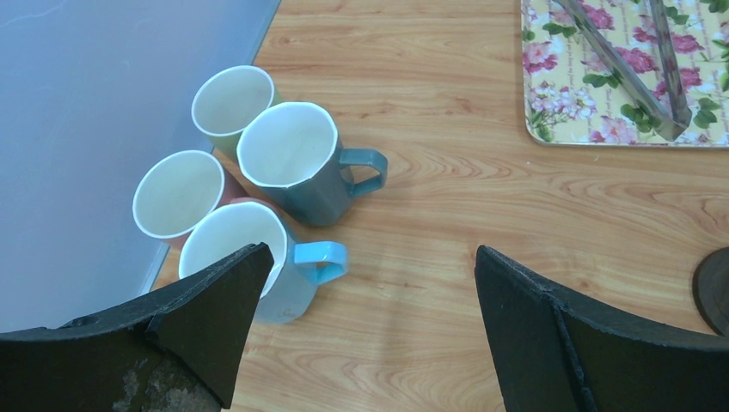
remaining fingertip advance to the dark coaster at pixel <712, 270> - 70 millimetres.
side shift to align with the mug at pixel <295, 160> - Left by 72 millimetres.
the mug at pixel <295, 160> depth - 355 millimetres.
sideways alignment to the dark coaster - Right by 279 millimetres.
